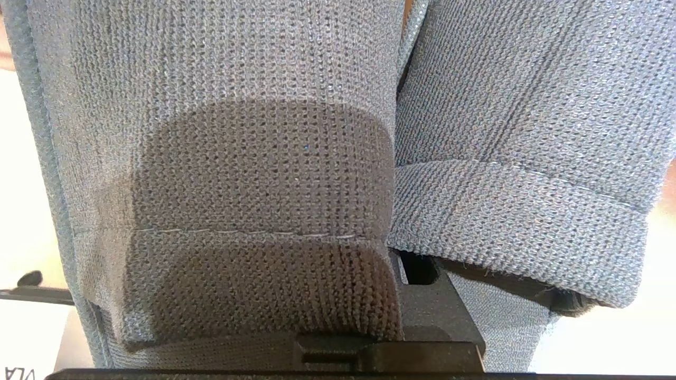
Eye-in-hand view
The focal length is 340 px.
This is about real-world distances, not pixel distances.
For the log: distance between pixel (60, 338) and pixel (42, 332)? Reply in plain English. Answer: I'd say 0.8 inches.
For the log: distance between pixel (44, 360) and pixel (28, 331)? Reply in plain English. Answer: I'd say 1.3 inches.
For the log: distance between pixel (40, 343) and pixel (25, 351)? Reply in plain English. Answer: I'd say 0.6 inches.
please estimate depth for pixel (44, 366)
Reply in plain English. Answer: 13.4 inches, roughly.
What is the distance between the camera and pixel (42, 332)? Reply in plain English. Answer: Around 13.6 inches.
Compute the depth of pixel (60, 338) in camera coordinates. Reply in plain English. Answer: Pixel (60, 338) sits about 13.6 inches away.
